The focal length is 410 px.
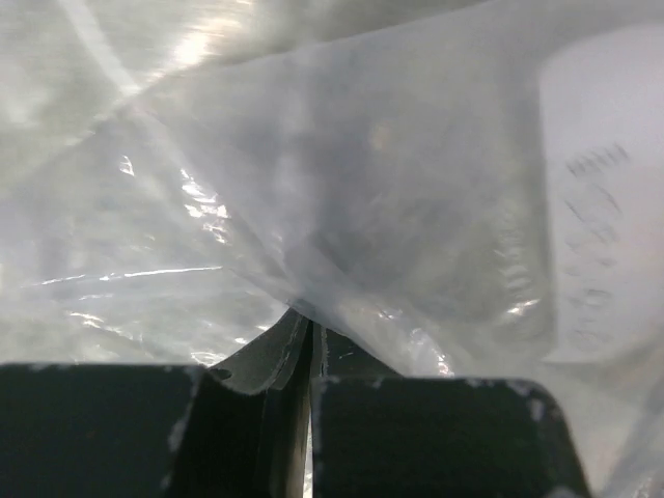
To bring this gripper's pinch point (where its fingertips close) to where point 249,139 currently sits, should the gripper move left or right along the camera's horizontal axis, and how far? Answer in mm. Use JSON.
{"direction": "left", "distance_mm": 18}

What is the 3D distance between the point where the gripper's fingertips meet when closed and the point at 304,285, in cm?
0.6

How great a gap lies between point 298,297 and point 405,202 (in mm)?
49

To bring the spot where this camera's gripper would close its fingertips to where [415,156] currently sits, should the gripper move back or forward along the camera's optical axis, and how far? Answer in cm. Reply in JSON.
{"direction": "back", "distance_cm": 2.5}

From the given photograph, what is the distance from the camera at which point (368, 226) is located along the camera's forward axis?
0.137 metres

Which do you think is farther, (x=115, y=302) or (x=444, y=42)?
(x=115, y=302)

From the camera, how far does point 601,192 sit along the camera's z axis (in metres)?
0.135

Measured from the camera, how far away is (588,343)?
0.572 ft

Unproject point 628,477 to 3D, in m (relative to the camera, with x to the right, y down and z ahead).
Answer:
(0.172, 0.131, 0.233)

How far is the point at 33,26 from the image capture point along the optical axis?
0.101 m

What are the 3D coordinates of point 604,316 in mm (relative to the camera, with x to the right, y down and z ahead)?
(113, 27, 166)

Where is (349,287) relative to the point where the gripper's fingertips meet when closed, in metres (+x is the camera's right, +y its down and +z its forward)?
(0.013, -0.004, 0.001)

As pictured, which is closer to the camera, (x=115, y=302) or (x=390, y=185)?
(x=390, y=185)

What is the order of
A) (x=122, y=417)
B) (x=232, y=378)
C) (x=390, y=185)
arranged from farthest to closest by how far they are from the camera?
(x=390, y=185) → (x=232, y=378) → (x=122, y=417)

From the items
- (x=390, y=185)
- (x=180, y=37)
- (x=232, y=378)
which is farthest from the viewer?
(x=390, y=185)

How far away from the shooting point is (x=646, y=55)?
0.371 ft

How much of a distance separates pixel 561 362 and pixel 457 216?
9.7 centimetres

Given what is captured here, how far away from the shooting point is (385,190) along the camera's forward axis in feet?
0.426

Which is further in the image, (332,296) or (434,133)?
(332,296)

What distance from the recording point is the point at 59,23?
101mm

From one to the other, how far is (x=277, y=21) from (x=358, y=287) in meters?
0.090

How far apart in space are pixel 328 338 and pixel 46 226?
0.103 meters

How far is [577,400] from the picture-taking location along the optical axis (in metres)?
0.195

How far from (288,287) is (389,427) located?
0.396 ft

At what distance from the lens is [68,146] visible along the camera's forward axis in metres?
0.117

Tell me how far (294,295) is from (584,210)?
10.6cm

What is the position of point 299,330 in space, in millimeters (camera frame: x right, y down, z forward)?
(-8, 20, 102)
